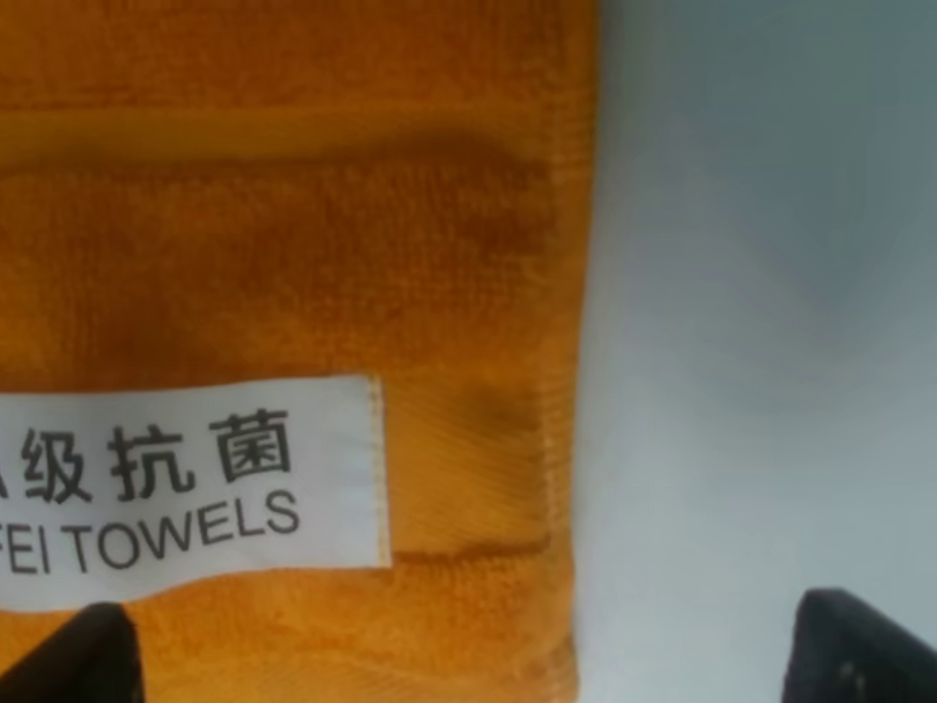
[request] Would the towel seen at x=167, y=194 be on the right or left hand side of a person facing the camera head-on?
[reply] right
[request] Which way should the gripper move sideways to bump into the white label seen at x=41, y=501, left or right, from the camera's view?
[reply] left
